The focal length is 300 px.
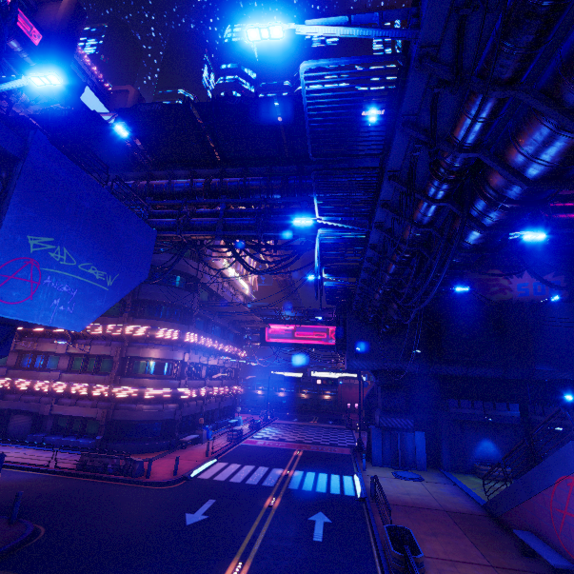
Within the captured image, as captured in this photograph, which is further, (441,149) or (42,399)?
(42,399)

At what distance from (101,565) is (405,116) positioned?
53.0 ft

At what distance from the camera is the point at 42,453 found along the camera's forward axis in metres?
21.7

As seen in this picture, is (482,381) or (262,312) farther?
(262,312)

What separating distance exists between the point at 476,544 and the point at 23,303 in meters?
19.4

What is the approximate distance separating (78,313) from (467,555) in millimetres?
17767

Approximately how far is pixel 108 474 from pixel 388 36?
930 inches

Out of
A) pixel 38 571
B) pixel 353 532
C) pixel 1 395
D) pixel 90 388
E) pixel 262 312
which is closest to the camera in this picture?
pixel 38 571

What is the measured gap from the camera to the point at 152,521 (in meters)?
13.3

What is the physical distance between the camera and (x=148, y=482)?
1739 cm

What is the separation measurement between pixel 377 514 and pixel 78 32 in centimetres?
6713

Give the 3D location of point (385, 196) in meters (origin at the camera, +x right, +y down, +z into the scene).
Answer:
(3.28, -3.02, 10.13)

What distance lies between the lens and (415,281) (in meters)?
13.1

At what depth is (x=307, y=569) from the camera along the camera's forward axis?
10.5 metres

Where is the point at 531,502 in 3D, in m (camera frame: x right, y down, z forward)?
(10.07, 8.85, 12.31)

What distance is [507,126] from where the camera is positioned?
251 inches

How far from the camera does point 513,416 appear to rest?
23017 mm

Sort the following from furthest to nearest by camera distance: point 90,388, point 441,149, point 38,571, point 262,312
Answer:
point 262,312, point 90,388, point 38,571, point 441,149

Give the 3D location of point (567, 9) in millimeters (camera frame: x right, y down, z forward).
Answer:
(3947, -3890, 4225)

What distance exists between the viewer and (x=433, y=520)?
14.5 metres

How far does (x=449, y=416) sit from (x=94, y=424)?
27746 millimetres

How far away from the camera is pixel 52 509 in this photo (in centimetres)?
1384

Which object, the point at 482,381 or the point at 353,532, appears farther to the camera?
the point at 482,381
